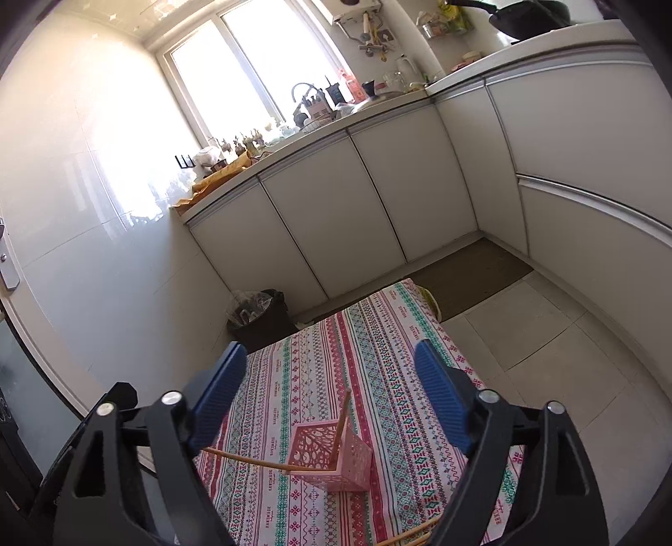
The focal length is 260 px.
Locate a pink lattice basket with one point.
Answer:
[332, 458]

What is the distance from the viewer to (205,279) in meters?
1.024

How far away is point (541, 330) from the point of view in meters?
0.596

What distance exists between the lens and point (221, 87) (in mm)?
1295

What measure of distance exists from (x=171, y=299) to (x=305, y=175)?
69.0cm

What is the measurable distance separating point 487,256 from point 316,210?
788mm

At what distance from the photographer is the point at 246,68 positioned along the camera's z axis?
1.241 meters

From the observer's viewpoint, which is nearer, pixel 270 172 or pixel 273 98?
pixel 270 172

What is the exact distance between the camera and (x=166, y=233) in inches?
34.51

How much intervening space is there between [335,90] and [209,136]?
88.6cm

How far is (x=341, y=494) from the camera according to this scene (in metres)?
0.267

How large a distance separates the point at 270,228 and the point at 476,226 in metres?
0.957

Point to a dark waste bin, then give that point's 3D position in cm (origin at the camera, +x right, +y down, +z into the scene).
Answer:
(263, 319), at (-25.6, 15.6, 94.4)

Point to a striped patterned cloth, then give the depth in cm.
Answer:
(378, 357), 47.1 cm

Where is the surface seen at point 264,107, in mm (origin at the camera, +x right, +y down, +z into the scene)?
(-440, -1114, 1386)

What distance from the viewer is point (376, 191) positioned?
3.315 feet

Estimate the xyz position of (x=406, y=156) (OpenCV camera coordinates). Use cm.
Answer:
(30.5, -49.5, 94.8)

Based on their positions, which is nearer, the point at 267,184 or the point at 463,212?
the point at 267,184

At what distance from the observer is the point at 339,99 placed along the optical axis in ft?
4.116

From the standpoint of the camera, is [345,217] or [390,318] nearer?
[390,318]
